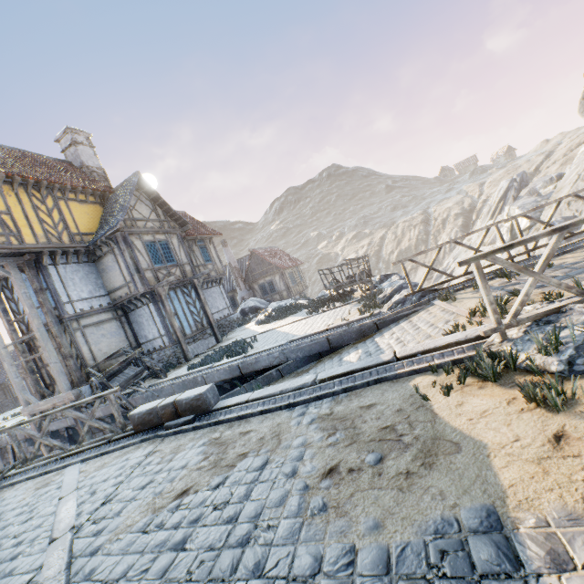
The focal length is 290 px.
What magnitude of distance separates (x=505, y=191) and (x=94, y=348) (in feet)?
141

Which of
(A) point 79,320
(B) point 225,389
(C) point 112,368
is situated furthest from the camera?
(A) point 79,320

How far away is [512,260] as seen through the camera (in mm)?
7660

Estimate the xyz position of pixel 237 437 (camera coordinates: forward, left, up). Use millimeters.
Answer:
(4574, 851, -2280)

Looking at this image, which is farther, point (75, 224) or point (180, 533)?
point (75, 224)

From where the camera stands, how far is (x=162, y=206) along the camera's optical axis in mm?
16562

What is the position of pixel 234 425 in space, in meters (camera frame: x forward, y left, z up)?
(5.05, 0.99, -2.31)

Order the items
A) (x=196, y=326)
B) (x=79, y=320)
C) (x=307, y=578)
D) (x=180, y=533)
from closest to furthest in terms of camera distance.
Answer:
(x=307, y=578), (x=180, y=533), (x=79, y=320), (x=196, y=326)

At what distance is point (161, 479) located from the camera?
4230mm

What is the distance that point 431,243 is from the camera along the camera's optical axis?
51.0 m

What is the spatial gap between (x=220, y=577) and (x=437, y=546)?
5.58 feet

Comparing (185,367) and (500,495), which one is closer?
(500,495)

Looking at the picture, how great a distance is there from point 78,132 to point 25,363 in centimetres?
1329

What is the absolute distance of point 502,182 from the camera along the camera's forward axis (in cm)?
3731

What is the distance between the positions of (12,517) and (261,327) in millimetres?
12152

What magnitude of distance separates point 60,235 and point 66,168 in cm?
554

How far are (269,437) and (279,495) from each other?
1236 mm

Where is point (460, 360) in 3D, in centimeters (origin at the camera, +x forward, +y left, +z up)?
(411, -237, -97)

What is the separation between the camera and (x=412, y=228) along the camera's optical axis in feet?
190

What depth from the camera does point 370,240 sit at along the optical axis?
2645 inches

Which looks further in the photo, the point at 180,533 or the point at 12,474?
the point at 12,474

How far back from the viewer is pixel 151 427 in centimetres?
631

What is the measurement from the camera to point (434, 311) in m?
6.89
